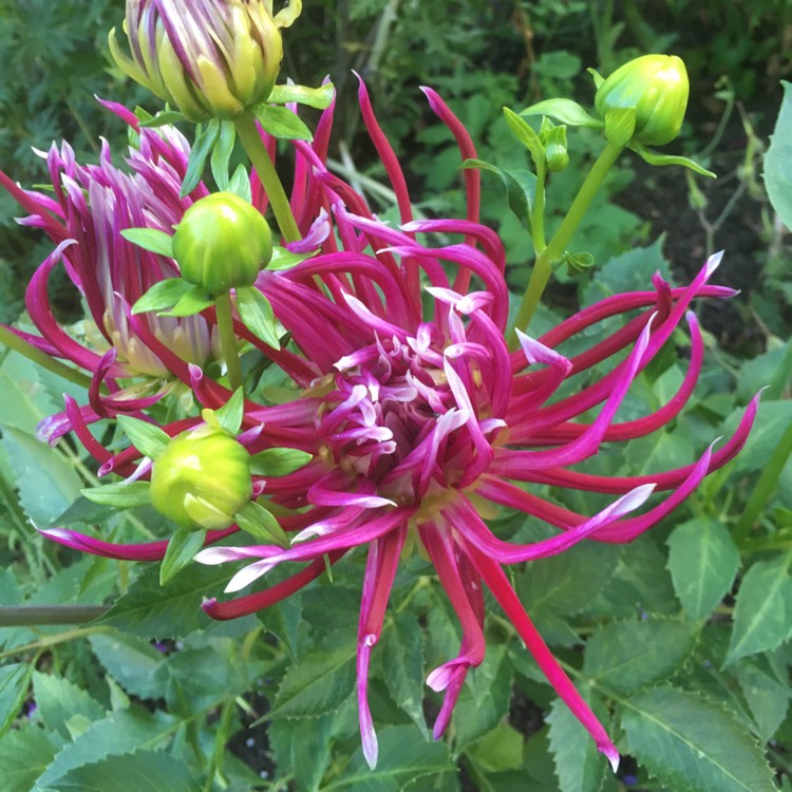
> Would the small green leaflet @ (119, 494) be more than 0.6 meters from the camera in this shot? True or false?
false
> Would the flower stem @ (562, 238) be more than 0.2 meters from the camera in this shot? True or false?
true
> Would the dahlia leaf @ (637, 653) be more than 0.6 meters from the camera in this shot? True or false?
false
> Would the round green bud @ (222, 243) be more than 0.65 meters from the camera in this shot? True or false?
false
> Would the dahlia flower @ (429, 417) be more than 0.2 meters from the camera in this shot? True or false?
true
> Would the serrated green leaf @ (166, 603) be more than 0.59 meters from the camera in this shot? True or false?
false
